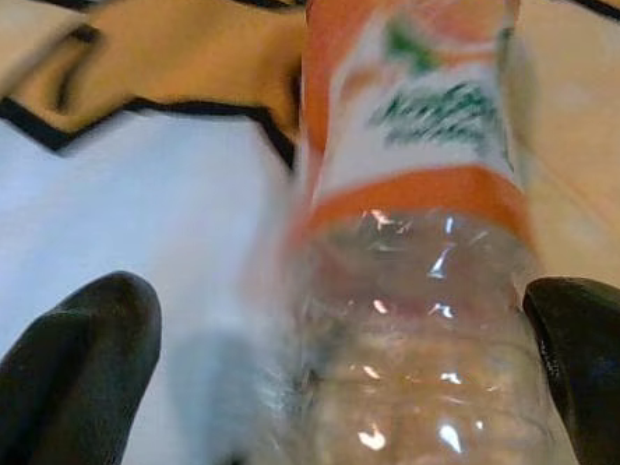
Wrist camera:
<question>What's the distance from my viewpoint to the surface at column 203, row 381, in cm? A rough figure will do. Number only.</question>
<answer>12</answer>
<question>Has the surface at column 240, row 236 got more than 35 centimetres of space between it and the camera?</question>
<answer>No</answer>
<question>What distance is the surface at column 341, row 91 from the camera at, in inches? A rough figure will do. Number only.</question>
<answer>5</answer>
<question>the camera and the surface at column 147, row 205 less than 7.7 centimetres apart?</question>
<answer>No</answer>
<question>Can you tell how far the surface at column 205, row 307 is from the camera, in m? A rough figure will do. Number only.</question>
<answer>0.13</answer>
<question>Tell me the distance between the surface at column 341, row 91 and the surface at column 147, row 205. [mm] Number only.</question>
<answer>58</answer>
